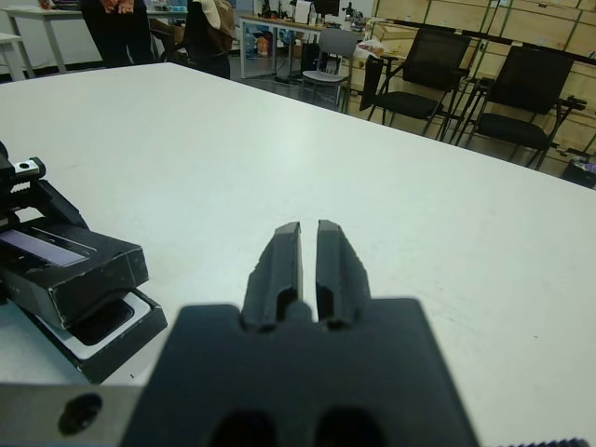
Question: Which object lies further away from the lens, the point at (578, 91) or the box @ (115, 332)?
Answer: The point at (578, 91)

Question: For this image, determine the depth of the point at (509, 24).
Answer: ~75.9 inches

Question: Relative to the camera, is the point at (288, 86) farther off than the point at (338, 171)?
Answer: Yes

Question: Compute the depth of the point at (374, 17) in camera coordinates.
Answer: ~98.9 inches

